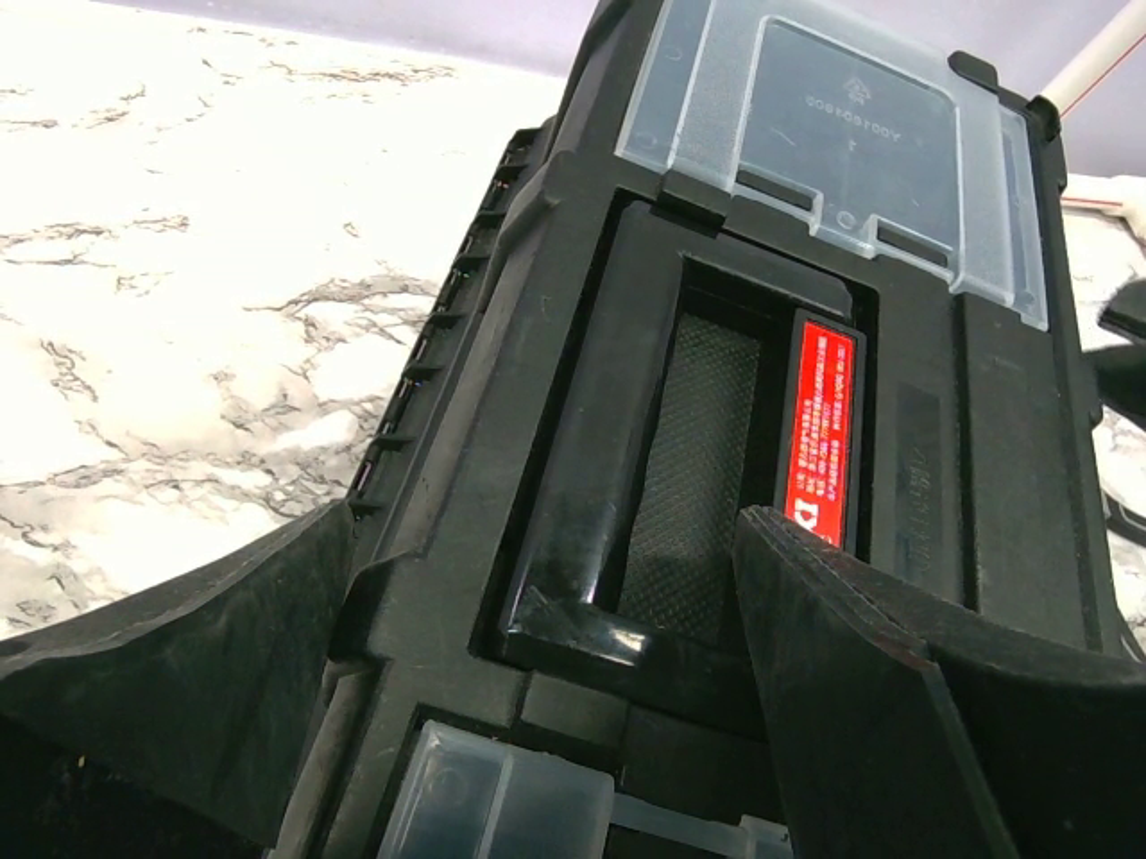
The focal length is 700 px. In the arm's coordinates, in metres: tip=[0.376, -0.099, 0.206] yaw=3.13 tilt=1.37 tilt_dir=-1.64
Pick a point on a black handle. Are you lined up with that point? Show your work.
Black handle: at (591, 484)
Spot straight below the gripper: (547, 526)
Offset right in the image ≈ 0.009 m
Offset up in the image ≈ 0.010 m
Image right, in the arm's axes = (cos(yaw), sin(yaw)) = (cos(3.13), sin(3.13)) = (-1.000, 0.012)
Image up, in the arm's axes = (-sin(yaw), cos(yaw)) = (-0.012, -1.000)
Move = offset right * image right + offset up * image up = 0.009 * (-1.000, 0.012) + 0.010 * (-0.012, -1.000) = (-0.009, -0.010) m
Goal = tip + move = (0.376, -0.099) + (-0.009, -0.010) = (0.367, -0.109) m
Length of the move = sqrt((-0.009)^2 + (-0.010)^2) = 0.013 m
Lined up (within 0.02 m)? 0.013 < 0.02, so yes
